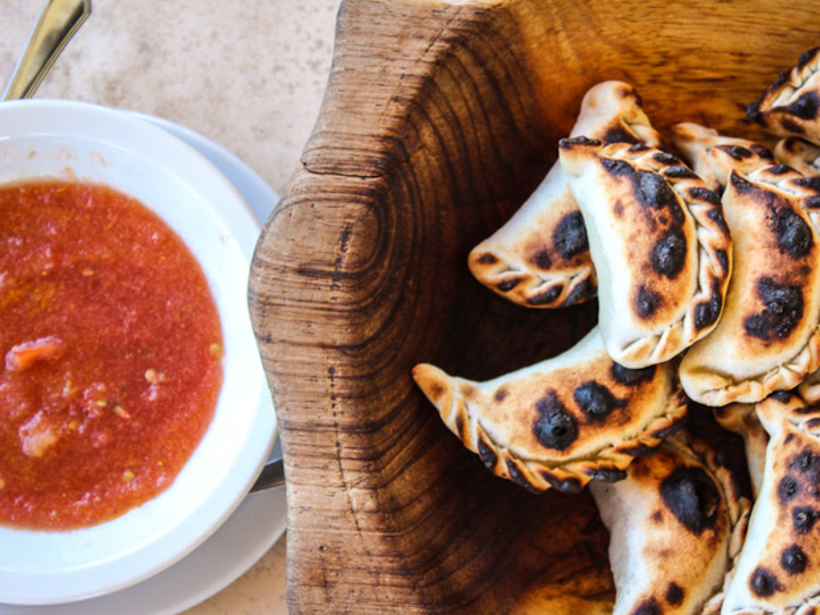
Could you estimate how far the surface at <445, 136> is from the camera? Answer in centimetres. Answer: 58.2 centimetres from the camera.
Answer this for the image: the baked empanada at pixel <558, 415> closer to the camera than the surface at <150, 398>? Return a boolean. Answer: True
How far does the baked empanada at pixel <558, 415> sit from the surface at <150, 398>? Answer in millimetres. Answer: They're about 224 millimetres apart.
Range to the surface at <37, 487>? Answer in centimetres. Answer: I'd estimate 67.1 centimetres.
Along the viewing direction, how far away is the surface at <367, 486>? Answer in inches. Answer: The camera is 22.0 inches from the surface at <367, 486>.
